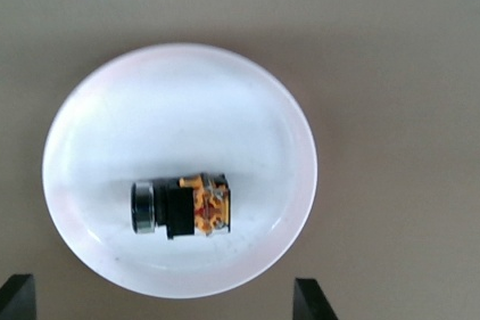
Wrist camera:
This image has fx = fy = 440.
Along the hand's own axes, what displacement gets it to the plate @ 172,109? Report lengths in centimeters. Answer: left 0.5 cm / up 5.6 cm / forward 14.6 cm
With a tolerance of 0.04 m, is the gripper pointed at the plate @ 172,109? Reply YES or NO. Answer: NO
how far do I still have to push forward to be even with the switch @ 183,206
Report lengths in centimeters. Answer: 12.8 cm
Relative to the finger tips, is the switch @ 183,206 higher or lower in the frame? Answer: higher
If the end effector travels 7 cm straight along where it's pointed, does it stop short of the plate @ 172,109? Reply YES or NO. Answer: YES
